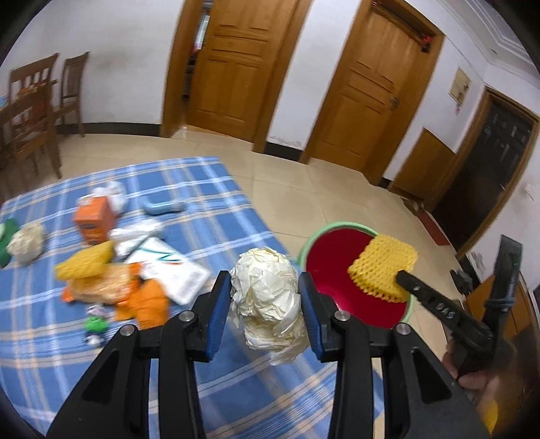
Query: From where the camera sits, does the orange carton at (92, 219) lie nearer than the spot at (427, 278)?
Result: Yes.
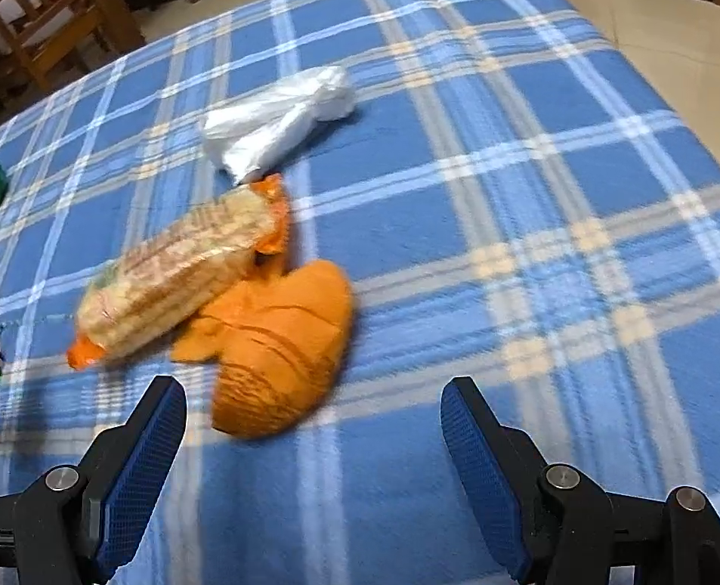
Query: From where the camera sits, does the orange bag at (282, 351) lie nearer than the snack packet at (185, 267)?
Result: Yes.
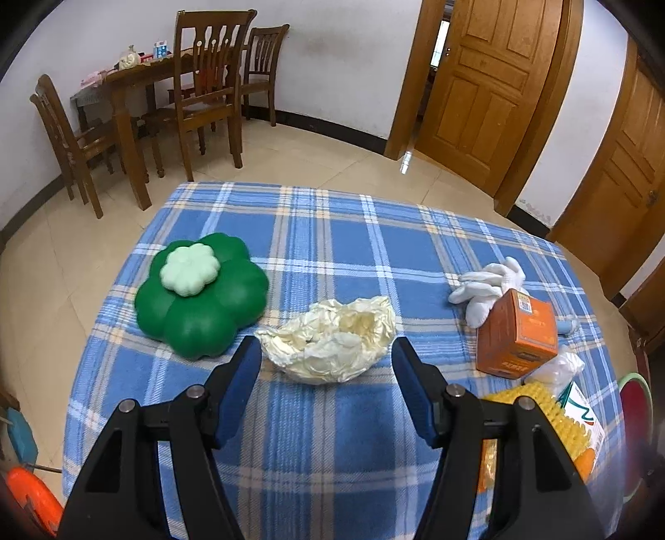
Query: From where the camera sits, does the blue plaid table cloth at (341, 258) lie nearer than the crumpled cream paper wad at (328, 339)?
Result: No.
